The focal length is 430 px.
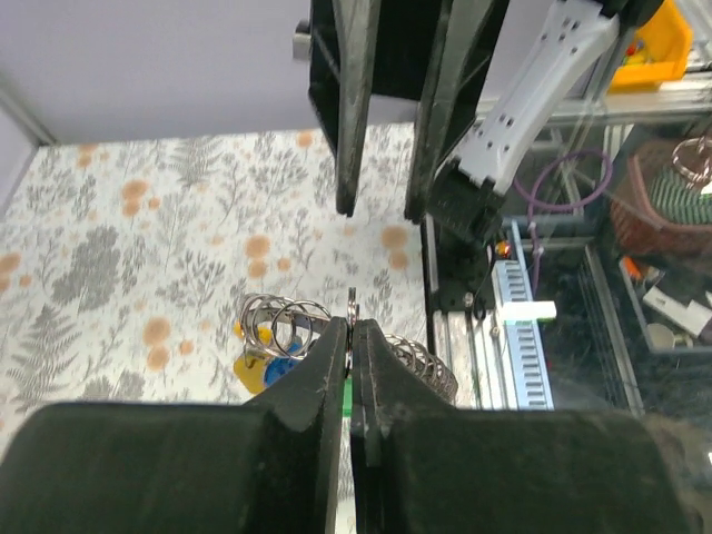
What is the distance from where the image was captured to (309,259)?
0.63 m

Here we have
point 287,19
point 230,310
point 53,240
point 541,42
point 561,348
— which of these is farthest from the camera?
point 53,240

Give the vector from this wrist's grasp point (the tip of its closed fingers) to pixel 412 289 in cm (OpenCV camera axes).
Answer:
(7.6, 0.4, 43.9)

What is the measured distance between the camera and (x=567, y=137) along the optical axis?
0.71m

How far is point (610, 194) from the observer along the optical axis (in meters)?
0.64

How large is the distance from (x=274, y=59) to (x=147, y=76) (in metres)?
0.23

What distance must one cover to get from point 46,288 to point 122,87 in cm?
36.9

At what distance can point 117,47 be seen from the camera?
2.257 feet

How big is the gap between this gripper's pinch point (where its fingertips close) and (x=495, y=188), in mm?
375

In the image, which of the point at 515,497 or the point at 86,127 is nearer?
the point at 515,497

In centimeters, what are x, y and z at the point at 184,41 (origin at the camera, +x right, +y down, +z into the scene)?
(-27.8, -36.8, 68.0)

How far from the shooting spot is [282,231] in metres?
0.66

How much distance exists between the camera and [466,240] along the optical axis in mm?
504

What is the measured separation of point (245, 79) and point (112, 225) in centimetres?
32.9

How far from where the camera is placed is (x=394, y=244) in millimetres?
628

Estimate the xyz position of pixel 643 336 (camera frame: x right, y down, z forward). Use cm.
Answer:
(34.9, 7.8, 52.5)

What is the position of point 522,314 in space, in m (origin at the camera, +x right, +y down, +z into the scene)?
(0.210, 0.053, 0.555)

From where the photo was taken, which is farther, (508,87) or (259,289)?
(259,289)

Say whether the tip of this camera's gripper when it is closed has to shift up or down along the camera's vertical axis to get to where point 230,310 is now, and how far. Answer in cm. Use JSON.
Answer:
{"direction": "down", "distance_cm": 3.4}

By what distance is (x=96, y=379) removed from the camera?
0.56 metres

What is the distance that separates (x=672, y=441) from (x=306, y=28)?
543 millimetres

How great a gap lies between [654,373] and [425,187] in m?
0.52

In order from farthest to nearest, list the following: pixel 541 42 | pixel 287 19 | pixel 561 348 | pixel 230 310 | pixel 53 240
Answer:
pixel 53 240
pixel 287 19
pixel 230 310
pixel 561 348
pixel 541 42

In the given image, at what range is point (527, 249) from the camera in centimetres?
60.3

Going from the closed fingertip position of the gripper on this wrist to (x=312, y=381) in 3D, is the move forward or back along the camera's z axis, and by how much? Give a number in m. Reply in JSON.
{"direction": "back", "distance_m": 0.061}

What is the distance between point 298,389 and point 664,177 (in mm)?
751

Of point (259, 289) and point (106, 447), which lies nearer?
point (106, 447)
